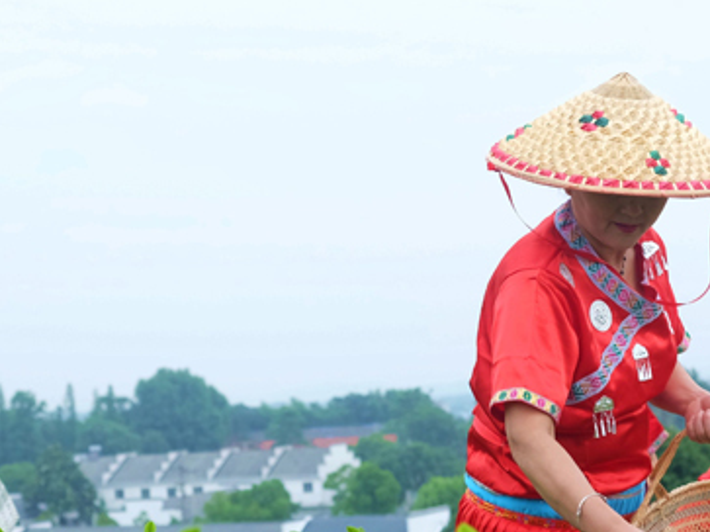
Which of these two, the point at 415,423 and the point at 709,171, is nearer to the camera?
the point at 709,171

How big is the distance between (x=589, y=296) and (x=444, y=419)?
33.8m

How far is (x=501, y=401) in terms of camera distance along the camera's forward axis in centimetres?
279

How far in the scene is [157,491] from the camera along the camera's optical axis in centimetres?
4299

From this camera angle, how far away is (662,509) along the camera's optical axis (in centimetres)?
337

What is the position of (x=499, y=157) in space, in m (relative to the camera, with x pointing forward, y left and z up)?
(3.09, -0.34, 0.25)

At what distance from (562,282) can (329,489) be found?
40296 mm

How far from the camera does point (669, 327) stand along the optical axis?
10.6 feet

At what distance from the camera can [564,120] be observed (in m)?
3.06

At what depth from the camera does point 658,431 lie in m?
3.40

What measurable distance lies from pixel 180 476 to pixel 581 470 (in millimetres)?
39272

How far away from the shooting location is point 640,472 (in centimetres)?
324

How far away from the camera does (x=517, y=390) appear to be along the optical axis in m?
2.78

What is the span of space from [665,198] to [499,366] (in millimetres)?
515

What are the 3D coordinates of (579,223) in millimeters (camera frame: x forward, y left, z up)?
(3057, -521, 96)

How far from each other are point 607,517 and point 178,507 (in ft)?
127

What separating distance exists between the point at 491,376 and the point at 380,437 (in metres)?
36.7

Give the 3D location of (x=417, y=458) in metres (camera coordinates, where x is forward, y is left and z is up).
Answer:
(36.32, -1.74, -5.40)

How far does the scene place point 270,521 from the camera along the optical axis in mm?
36466

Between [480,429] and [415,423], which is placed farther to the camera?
[415,423]
